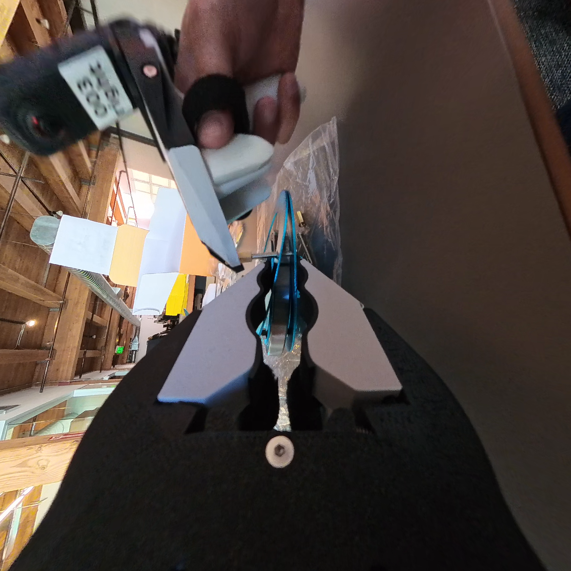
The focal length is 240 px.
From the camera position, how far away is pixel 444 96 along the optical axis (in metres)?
0.11

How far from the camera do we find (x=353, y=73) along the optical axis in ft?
0.58

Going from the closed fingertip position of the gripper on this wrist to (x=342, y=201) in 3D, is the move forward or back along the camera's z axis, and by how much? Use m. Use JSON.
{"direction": "forward", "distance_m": 0.019}

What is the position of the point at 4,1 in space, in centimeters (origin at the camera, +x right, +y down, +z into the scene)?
(-296.4, -299.9, 253.1)

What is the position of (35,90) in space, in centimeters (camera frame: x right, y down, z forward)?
(-14.6, -11.4, 14.0)

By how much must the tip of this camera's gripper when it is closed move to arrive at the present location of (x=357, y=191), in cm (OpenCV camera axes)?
(4.8, -4.7, 0.5)

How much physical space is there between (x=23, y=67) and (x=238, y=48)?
0.12 meters

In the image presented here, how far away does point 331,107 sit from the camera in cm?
19.8

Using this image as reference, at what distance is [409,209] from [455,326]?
0.06 metres

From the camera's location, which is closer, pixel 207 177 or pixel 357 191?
pixel 207 177

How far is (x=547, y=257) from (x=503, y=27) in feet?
0.31

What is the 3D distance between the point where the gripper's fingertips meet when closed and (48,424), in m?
6.13

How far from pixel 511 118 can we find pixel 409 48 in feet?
0.28

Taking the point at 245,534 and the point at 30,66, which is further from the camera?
the point at 30,66

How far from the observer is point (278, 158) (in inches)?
11.36

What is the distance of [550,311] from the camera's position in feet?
0.24

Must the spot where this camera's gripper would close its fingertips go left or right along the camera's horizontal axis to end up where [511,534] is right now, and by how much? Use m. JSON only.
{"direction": "right", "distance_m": 0.040}

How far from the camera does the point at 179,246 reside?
0.83 m

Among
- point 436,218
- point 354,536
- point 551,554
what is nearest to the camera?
point 354,536

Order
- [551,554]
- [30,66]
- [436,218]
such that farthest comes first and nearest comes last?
[30,66] → [436,218] → [551,554]

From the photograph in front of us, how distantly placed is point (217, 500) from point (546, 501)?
9.5 cm

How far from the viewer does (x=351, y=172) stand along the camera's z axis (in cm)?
16.6

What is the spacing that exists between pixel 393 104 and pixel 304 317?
0.440 feet

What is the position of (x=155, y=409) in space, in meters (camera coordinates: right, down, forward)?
(-0.033, 0.032, 0.061)

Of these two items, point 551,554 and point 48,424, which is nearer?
point 551,554

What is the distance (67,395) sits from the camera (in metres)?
4.57

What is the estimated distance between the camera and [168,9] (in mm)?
4449
